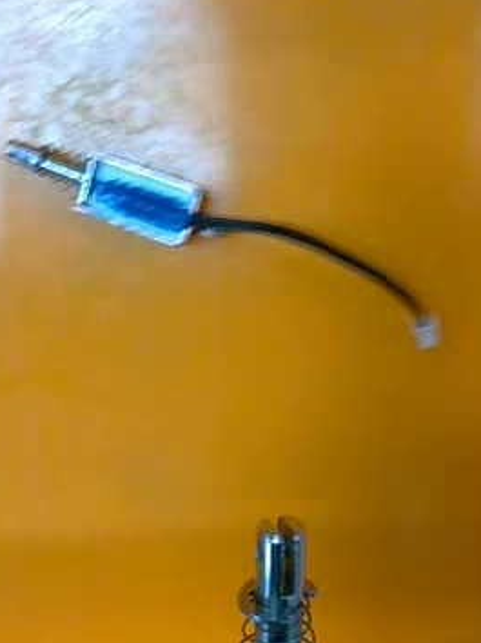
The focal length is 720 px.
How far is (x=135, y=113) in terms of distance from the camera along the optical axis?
0.203 metres

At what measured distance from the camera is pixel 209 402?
220mm

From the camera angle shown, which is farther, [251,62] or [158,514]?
[158,514]

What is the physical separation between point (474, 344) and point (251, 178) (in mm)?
83

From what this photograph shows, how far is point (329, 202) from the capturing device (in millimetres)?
206

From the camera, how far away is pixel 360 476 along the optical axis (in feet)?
0.734

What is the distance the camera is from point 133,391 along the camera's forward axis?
0.219 meters

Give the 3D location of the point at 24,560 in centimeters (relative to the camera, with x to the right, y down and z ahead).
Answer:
(-7.1, 7.9, 23.3)

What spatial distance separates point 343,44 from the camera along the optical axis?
197 mm

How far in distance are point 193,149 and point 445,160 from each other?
7.1 centimetres

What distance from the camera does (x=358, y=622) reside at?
0.236 meters

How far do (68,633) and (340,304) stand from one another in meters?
0.145

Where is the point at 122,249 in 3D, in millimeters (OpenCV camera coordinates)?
(-34, -20, 210)

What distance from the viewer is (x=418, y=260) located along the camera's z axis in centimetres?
20.9

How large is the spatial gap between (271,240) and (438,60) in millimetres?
66

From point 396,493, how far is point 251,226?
9.7cm

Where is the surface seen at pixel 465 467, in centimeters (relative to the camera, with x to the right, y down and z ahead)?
(7.2, 4.7, 22.2)

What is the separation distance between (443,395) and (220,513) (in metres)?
0.081

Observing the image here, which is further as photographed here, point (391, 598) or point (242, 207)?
point (391, 598)

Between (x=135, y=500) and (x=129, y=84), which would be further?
(x=135, y=500)

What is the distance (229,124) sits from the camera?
20.2cm
